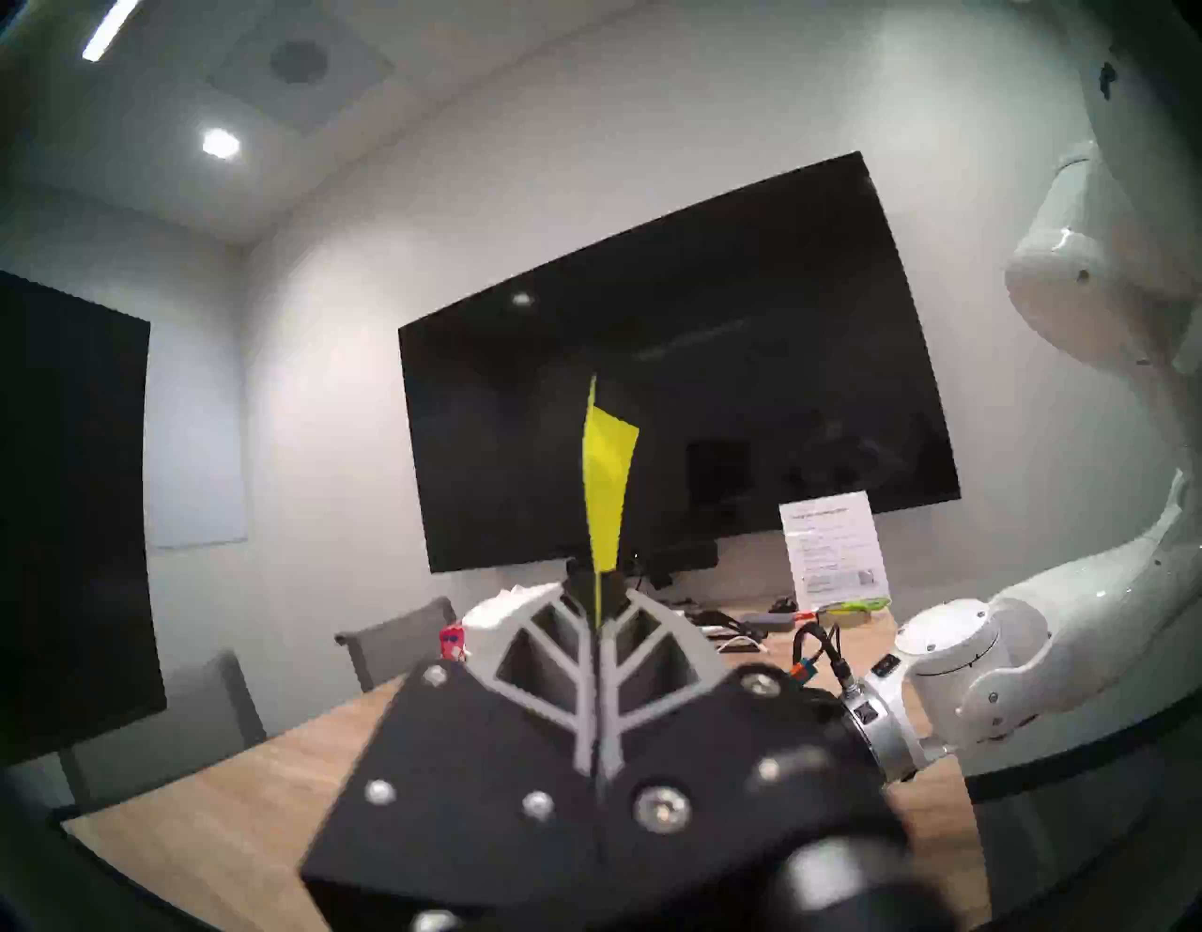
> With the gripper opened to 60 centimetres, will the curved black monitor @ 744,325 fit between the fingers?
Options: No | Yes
No
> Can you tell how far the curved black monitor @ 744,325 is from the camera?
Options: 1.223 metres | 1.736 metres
1.223 metres
